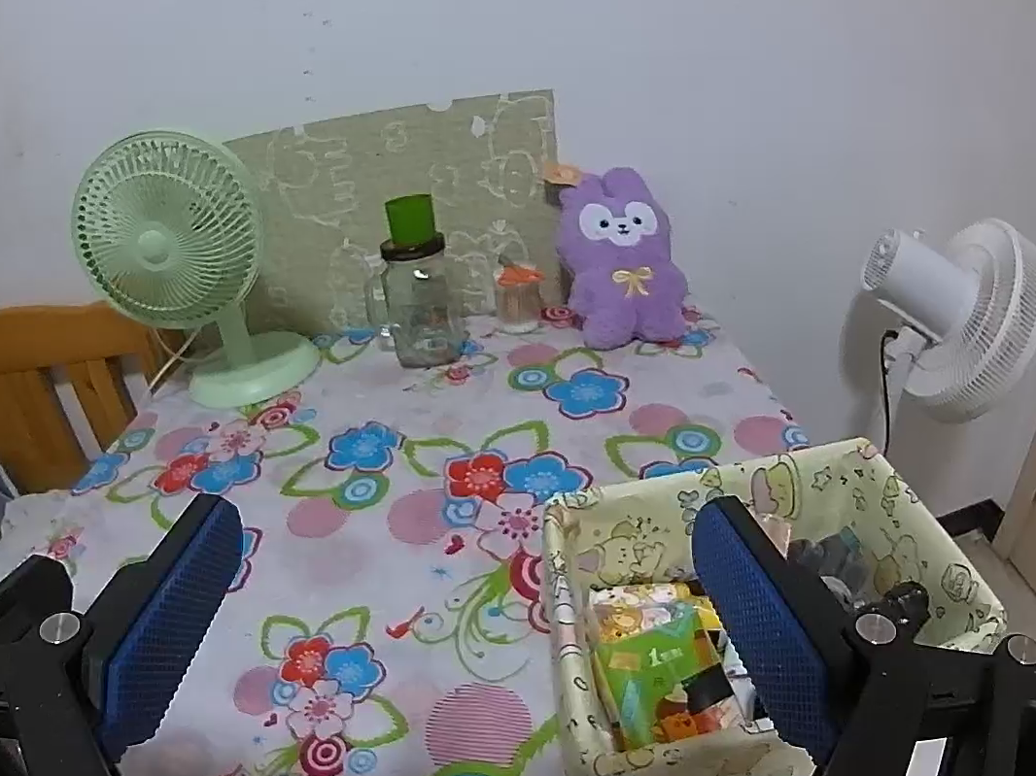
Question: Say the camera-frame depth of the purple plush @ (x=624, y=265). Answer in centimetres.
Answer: The distance from the camera to the purple plush @ (x=624, y=265) is 64.3 cm.

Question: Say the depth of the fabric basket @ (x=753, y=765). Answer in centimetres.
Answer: The distance from the camera to the fabric basket @ (x=753, y=765) is 16.2 cm.

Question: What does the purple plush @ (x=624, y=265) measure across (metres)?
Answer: For the purple plush @ (x=624, y=265), the width is 0.124 m.

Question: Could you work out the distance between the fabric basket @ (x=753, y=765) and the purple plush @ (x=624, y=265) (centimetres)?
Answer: The real-world distance between the fabric basket @ (x=753, y=765) and the purple plush @ (x=624, y=265) is approximately 54.2 cm.

